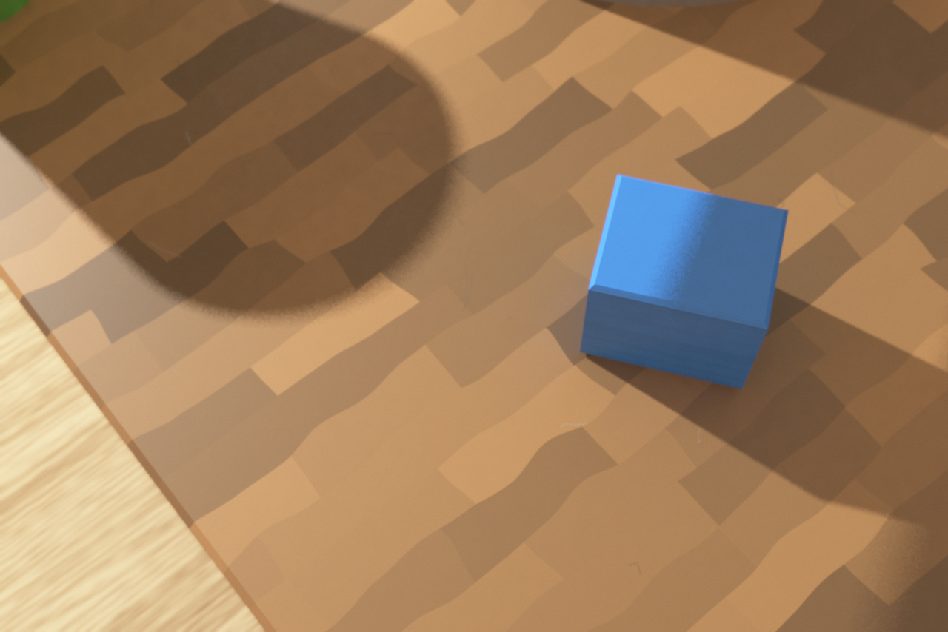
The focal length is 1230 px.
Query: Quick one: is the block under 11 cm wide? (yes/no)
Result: yes
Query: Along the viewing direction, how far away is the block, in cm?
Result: 29.7 cm
